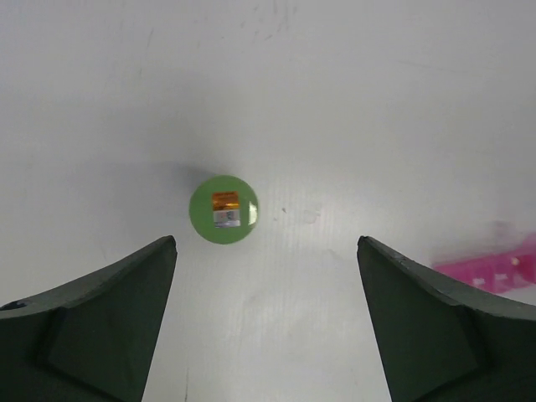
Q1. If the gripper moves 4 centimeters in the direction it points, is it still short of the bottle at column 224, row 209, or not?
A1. yes

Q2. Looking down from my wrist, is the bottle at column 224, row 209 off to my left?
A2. yes

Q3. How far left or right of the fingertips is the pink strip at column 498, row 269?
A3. right by 25.9 centimeters

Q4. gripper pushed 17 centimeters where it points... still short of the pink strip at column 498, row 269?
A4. no

